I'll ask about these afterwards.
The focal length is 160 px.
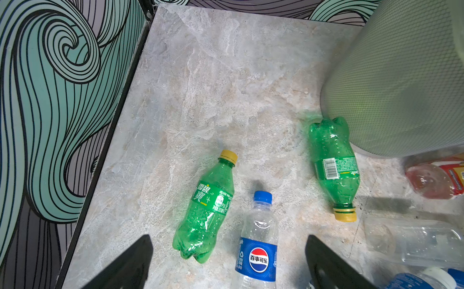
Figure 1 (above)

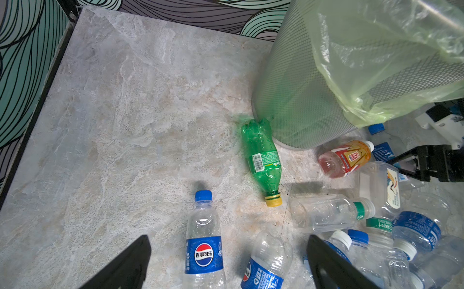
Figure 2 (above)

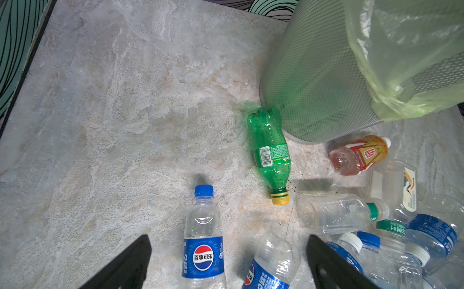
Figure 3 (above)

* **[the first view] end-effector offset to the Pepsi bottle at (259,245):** right by 45 millimetres, down by 127 millimetres, forward by 85 millimetres
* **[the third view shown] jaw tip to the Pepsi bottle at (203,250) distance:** 142 millimetres
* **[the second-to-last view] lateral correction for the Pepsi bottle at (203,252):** left by 34 millimetres
